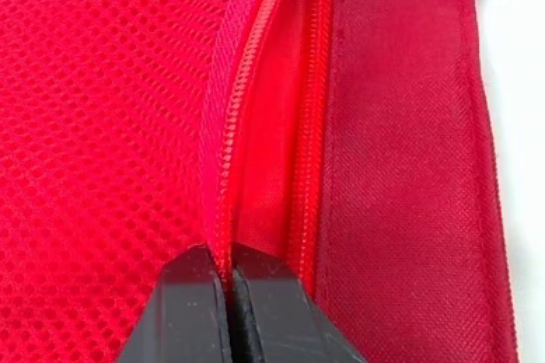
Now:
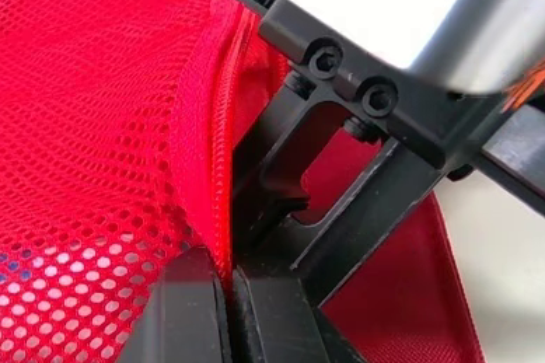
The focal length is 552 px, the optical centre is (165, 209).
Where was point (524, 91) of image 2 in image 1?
out of view
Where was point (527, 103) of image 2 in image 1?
out of view
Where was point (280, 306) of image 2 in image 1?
on the gripper
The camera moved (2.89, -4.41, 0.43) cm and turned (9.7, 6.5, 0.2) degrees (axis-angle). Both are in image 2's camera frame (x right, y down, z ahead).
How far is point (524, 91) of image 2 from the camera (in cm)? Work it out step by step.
Match in image 1: out of view, so can't triangulate
Estimated depth ≈ 8.0 cm
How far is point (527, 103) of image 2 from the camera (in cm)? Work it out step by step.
Match in image 1: out of view, so can't triangulate
Estimated depth ≈ 8.3 cm
